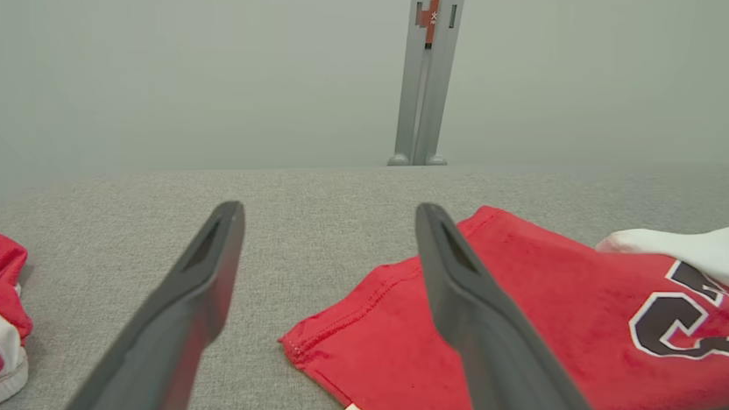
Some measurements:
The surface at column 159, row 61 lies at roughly 0.640 m from the camera.
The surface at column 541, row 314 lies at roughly 0.269 m from the camera.
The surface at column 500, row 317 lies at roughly 0.077 m from the camera.
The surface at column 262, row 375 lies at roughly 0.234 m from the camera.
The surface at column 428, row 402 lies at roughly 0.226 m from the camera.
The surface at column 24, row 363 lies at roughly 0.211 m from the camera.
